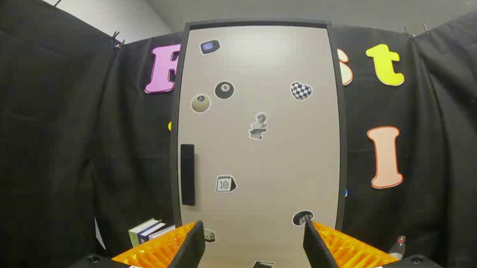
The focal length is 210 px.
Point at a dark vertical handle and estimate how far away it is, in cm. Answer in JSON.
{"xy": [188, 174], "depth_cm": 43.5}
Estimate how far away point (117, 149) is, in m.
0.91
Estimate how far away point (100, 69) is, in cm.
84.9
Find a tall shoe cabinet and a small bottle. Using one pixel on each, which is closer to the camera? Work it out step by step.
Tall shoe cabinet: pixel (261, 158), depth ~ 44.6 cm
Small bottle: pixel (398, 247), depth ~ 67.8 cm
Compare the depths: 44.6 < 67.8
Answer: tall shoe cabinet
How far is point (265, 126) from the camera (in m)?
0.45
